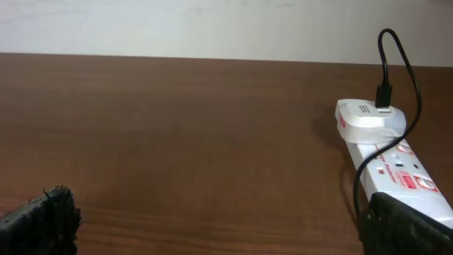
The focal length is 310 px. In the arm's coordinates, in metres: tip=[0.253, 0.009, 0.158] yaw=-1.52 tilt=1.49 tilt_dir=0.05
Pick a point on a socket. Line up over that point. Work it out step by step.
Socket: at (405, 174)
Spot straight below the gripper: below the image
Error right in the image ≈ 0.183 m
Error up in the image ≈ 0.163 m
Image right, in the arm's axes = (cos(yaw), sin(yaw)) = (cos(-1.52), sin(-1.52)) = (0.051, -0.999)
Image up, in the arm's axes = (-sin(yaw), cos(yaw)) = (0.999, 0.051)
Move = error right × image right + error up × image up = 0.183 × (0.051, -0.999) + 0.163 × (0.999, 0.051) = (0.172, -0.175) m
Goal = tip + move = (0.253, 0.009) + (0.172, -0.175) = (0.425, -0.166) m
Distance to move = √(0.172² + (-0.175)²) = 0.245 m
Lined up to begin with (within 0.02 m)? 0.245 ≥ 0.02, so no
